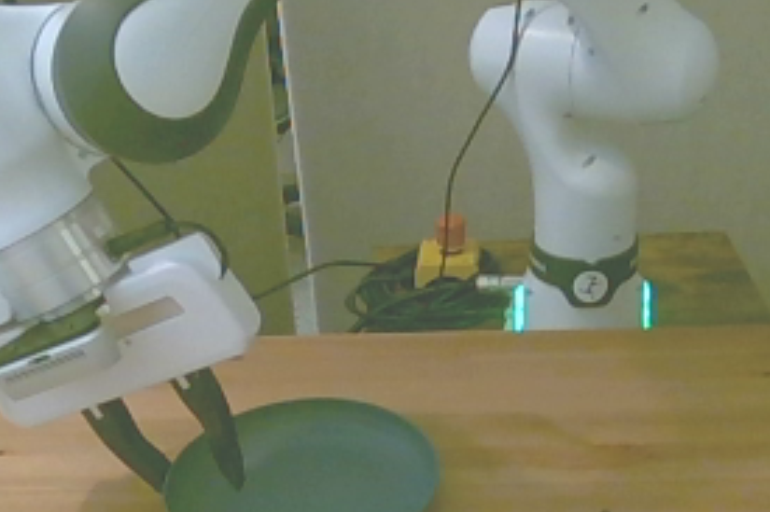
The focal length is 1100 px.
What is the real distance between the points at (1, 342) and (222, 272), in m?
0.156
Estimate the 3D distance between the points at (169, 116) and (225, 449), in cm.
24.4
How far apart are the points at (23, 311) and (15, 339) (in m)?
0.045
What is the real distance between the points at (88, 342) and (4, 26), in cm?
19.6
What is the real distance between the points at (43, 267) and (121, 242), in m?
0.050
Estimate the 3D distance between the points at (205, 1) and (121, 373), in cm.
24.6
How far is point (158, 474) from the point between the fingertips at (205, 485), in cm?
3.5
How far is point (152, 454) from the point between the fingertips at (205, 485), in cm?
4.4
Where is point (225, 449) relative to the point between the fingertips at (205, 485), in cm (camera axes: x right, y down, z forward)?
2.1, -2.7, -3.7
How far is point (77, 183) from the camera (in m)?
0.672
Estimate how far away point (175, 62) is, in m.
0.587
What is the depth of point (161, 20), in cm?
58.3
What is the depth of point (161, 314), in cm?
69.4
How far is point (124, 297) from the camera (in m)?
0.689
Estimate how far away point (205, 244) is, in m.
0.675
